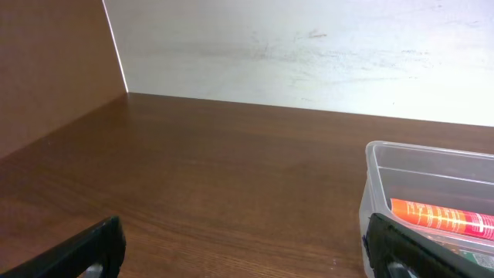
> Please say whether the container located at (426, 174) lies to the right of the robot's hand.
Yep
> Can you tell how far the container is from the camera?
~28.8 centimeters
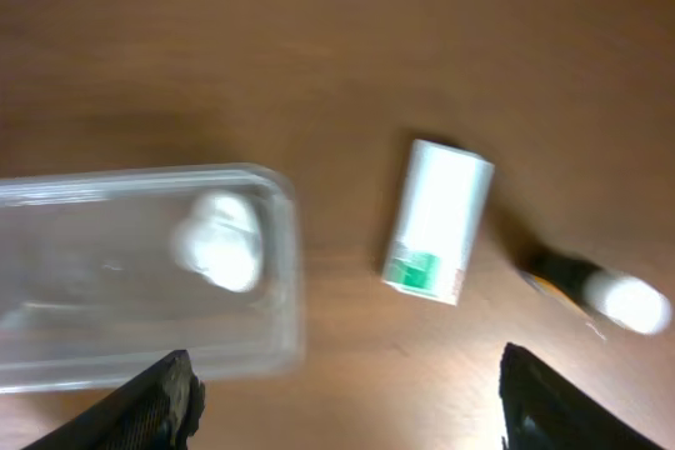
> Please say whether the container located at (69, 301) lies to the right of the robot's hand.
Nope
> Can you tell how far the container located at (69, 301) is from the camera?
~35.4 centimeters
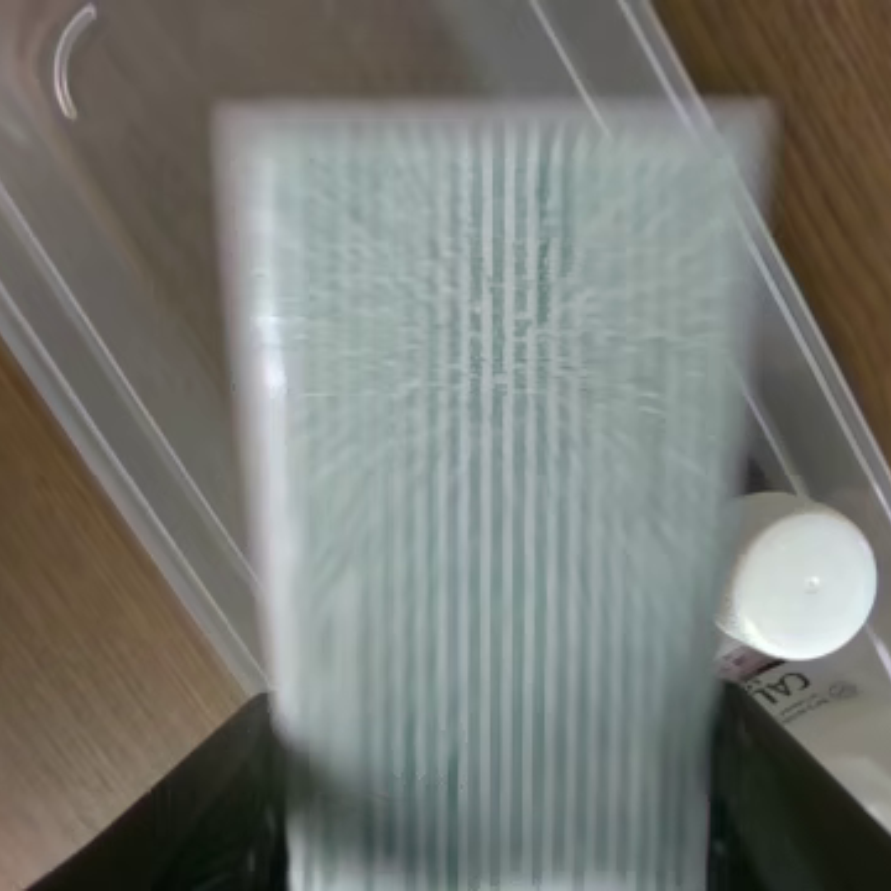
> Please say whether the container located at (30, 102) lies to the right of the robot's hand.
Nope
> Can you tell how far the container located at (30, 102) is from the camera?
~23.4 centimeters
